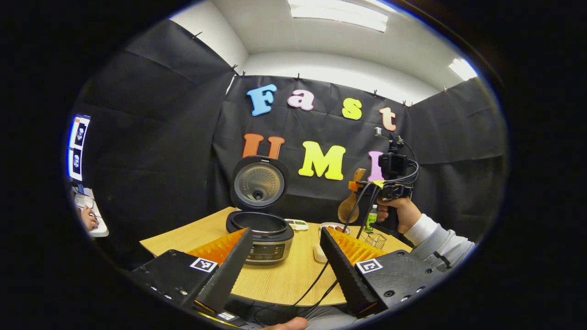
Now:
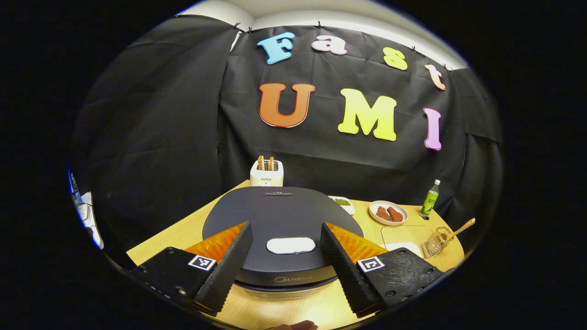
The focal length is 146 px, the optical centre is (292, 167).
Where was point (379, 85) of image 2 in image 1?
[334, 135]
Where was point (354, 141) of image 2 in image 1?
[310, 181]
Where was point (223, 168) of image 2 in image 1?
[210, 196]
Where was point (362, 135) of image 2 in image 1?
[316, 177]
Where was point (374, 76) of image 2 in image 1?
[331, 128]
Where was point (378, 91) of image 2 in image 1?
[332, 142]
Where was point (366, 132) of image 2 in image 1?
[319, 174]
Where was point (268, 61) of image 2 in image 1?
[253, 113]
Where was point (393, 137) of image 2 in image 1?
[341, 177]
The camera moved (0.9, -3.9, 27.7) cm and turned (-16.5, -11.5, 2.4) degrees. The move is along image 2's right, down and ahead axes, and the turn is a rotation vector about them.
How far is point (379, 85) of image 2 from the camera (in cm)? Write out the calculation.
In image 1: (334, 135)
Lens distortion: too large to triangulate
Depth by eye ≈ 57.1 cm
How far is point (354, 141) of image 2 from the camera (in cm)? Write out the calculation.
In image 1: (310, 181)
Lens distortion: too large to triangulate
Depth by eye ≈ 68.0 cm
